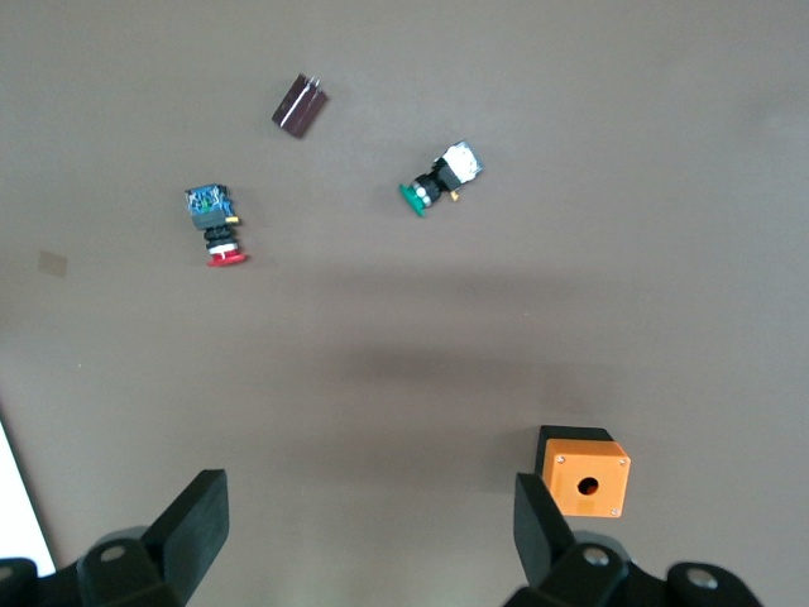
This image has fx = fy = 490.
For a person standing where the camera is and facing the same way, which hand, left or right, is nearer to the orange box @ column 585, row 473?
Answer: Right
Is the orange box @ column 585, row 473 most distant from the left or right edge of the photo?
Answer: Left
